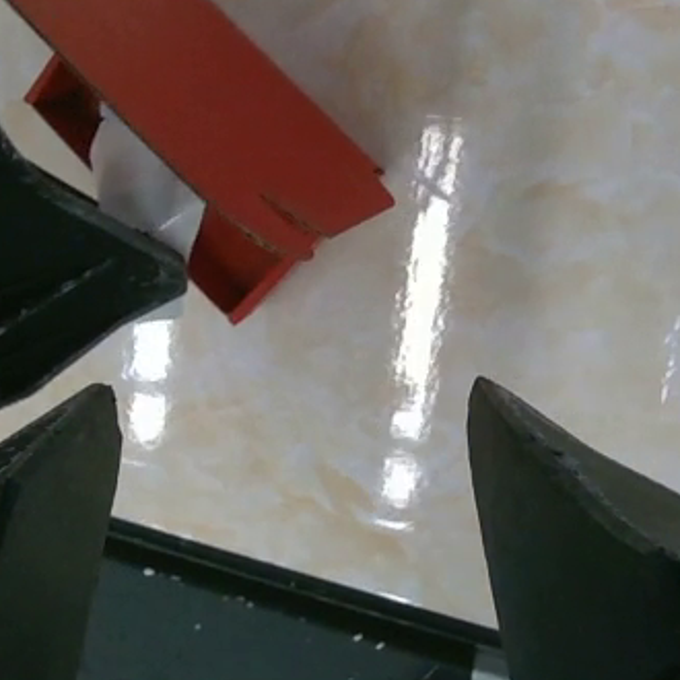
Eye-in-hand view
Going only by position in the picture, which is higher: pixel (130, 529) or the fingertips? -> The fingertips.
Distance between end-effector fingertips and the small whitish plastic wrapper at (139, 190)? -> 11.3 centimeters.
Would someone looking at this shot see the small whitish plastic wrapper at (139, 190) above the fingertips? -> Yes.
